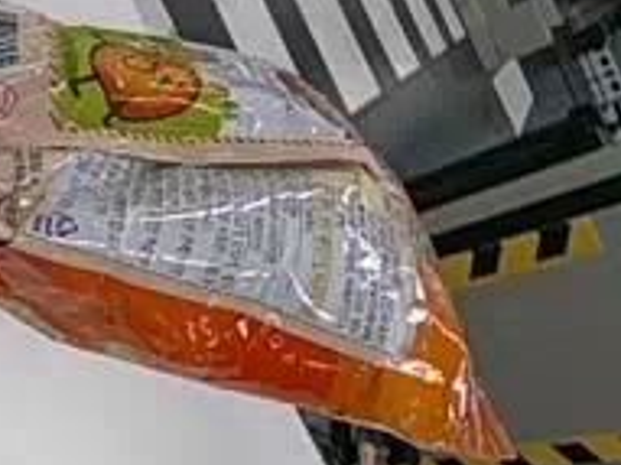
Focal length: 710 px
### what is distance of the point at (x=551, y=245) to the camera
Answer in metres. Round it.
2.11 m

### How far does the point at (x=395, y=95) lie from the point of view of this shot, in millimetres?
3768 mm

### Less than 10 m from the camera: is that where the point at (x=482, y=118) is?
Yes

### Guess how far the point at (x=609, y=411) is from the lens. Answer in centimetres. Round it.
220 cm

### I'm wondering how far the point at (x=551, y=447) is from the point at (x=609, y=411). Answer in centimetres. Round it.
21 cm

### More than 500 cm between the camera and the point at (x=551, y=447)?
No

